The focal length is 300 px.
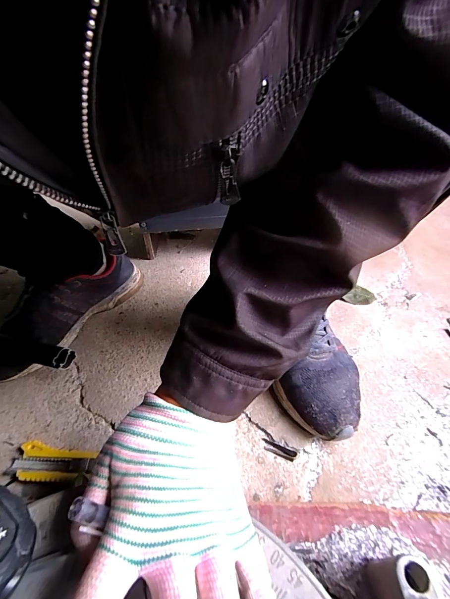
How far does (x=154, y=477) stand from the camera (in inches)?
7.68

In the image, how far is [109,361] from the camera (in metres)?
0.456

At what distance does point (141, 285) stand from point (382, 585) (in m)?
0.510

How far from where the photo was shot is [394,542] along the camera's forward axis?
0.261 meters

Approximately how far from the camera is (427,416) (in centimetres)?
37.5

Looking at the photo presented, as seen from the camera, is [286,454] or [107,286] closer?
[286,454]

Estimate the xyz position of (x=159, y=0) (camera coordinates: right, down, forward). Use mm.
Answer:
(-17, -78, 78)

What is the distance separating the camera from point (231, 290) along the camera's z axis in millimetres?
204

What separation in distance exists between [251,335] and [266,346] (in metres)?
0.014

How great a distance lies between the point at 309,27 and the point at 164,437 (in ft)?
0.786

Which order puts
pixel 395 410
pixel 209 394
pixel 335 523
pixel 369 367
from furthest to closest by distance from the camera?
pixel 369 367, pixel 395 410, pixel 335 523, pixel 209 394

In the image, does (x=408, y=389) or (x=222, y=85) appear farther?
(x=408, y=389)

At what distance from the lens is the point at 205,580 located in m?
0.165

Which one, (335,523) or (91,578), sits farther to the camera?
(335,523)

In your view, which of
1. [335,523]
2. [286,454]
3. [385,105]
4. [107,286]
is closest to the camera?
[385,105]

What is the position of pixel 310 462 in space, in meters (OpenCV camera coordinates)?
(0.098, 0.186, 0.341)

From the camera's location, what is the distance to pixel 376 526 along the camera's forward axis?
27.1 centimetres

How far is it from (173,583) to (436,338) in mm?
478

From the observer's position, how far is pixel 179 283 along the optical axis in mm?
584

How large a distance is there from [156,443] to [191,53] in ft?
0.713

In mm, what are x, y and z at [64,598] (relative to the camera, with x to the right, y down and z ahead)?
(-102, 191, 190)

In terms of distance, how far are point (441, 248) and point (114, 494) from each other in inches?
28.99

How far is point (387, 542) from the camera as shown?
0.856 feet
